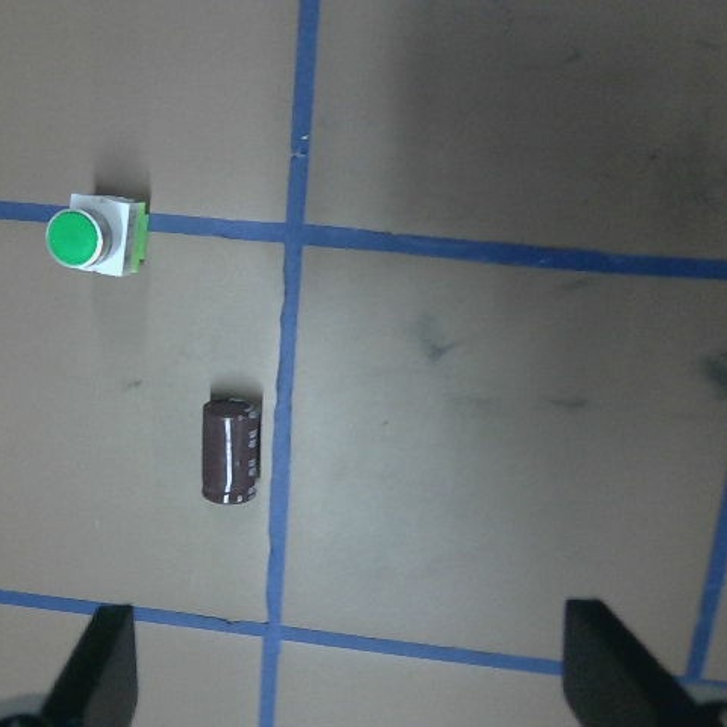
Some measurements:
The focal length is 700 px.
Need to align with the capacitor: what's my horizontal and vertical correction? A rough figure will do. Answer in a sentence.
Aiming the tool tip at the capacitor without moving forward requires 4cm left and 1cm up.
What is the forward (approach-axis) distance from the jaw tips to the capacitor? A rough figure will do. Answer in a sentence.
The approach-axis offset between the TCP and the capacitor is 21cm.
